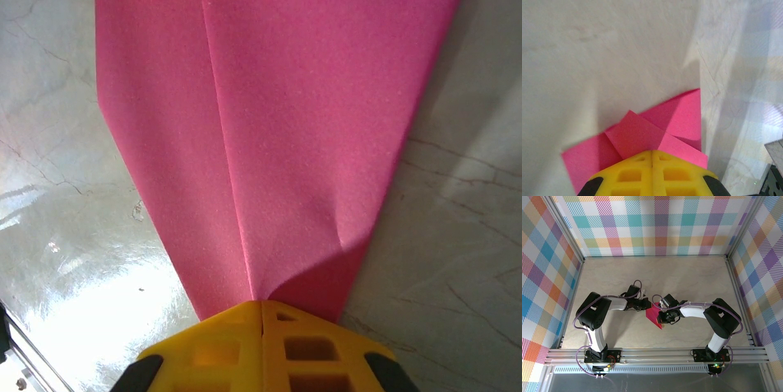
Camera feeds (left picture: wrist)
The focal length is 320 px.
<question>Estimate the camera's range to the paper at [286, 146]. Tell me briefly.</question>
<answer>Looks like 0.070 meters.</answer>
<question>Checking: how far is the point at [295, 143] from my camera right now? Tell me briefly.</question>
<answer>0.068 meters or so.</answer>
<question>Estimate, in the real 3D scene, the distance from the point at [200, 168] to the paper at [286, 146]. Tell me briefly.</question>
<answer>Roughly 0.028 meters.</answer>
